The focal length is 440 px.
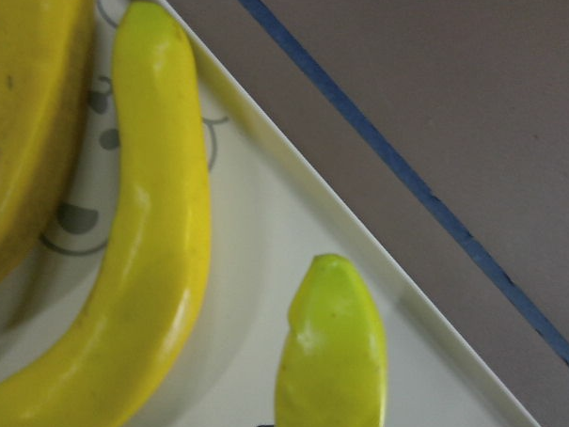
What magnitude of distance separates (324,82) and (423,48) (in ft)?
0.212

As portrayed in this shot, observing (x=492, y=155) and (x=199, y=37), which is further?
(x=492, y=155)

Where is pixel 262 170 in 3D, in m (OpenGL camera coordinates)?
(-0.011, 0.021, -0.213)

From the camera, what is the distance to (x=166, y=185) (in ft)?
0.556

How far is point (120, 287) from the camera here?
0.529 feet

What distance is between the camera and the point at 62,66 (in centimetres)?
16.8

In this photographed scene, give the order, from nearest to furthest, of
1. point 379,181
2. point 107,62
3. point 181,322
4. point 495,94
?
point 181,322
point 107,62
point 379,181
point 495,94

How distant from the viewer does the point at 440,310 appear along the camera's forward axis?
226mm

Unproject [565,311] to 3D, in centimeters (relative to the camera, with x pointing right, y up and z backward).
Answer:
(15.9, -5.5, -24.4)

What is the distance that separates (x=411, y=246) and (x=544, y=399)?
0.364ft

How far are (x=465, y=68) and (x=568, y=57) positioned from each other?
77 millimetres

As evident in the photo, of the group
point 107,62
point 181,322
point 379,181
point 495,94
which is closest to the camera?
point 181,322

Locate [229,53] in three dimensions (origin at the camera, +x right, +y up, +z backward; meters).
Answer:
(-0.027, 0.080, -0.219)

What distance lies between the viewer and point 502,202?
0.801ft

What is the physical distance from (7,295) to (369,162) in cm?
17.6

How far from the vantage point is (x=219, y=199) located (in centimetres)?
20.6

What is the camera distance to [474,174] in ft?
0.795

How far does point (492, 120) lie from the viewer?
250 mm

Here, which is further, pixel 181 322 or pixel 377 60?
pixel 377 60

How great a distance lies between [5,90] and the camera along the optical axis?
15.8 centimetres

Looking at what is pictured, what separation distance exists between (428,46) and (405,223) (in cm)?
10.3

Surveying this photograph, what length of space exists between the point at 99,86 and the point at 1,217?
0.258 feet

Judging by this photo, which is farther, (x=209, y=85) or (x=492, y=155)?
(x=492, y=155)
